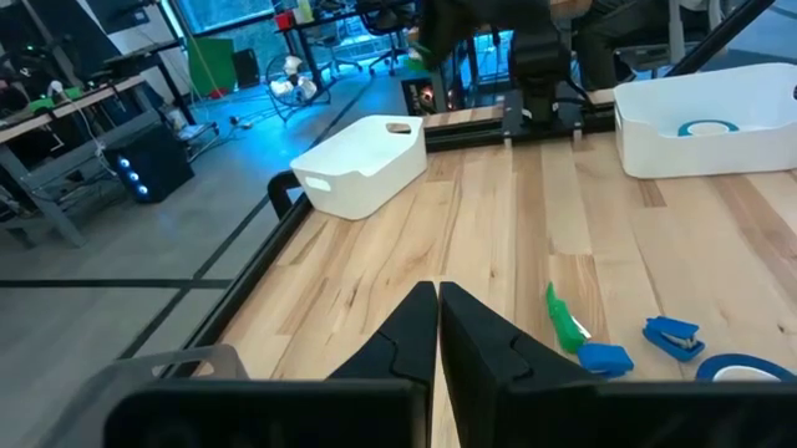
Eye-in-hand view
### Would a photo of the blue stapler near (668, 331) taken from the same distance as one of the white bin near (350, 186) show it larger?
no

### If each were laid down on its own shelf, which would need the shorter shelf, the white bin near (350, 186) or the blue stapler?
the blue stapler

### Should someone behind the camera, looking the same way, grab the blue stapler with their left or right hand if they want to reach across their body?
left

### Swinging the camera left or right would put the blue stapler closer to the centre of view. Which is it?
right

